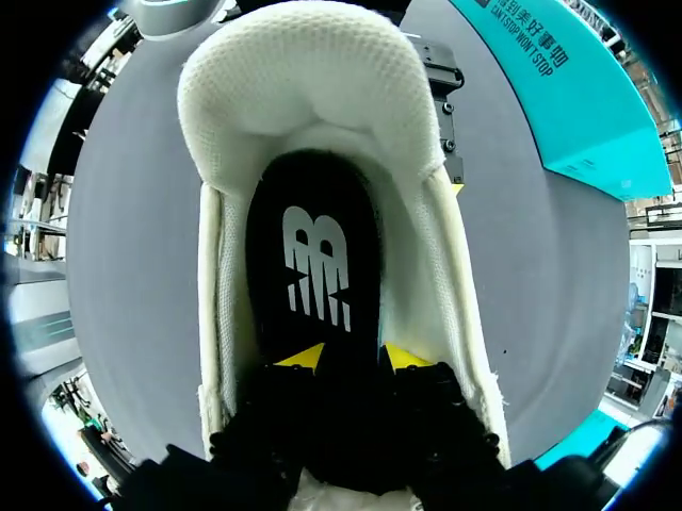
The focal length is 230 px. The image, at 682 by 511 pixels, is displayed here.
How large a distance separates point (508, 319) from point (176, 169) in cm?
28.7

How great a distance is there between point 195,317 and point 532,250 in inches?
10.39

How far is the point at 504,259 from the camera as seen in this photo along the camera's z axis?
0.139 metres

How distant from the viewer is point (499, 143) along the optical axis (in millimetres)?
138

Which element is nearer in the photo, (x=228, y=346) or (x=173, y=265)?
(x=228, y=346)

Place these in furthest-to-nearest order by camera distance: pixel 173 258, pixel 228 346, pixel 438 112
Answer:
pixel 173 258 → pixel 438 112 → pixel 228 346

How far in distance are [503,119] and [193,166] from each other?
0.263 m

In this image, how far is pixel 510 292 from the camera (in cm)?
14.0

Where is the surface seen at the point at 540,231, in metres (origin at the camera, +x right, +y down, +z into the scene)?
(0.158, -0.026, 0.142)

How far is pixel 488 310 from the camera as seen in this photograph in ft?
0.457

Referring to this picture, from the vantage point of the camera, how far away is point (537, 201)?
141mm

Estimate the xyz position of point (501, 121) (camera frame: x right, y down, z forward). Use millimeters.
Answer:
(130, -125, 138)

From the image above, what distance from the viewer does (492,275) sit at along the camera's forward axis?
0.139m

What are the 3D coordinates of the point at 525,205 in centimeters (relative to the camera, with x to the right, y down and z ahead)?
(13.9, -4.6, 14.0)

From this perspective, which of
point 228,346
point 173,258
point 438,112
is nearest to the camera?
point 228,346

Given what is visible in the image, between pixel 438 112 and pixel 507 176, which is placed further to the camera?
pixel 507 176

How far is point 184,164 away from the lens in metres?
0.124

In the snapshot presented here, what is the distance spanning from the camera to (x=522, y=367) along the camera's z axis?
0.469 ft

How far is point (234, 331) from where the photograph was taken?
0.064 metres

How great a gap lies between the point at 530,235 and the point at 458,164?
11.1 cm

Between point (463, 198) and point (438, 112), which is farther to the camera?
point (463, 198)

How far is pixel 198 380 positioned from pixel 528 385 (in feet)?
0.969
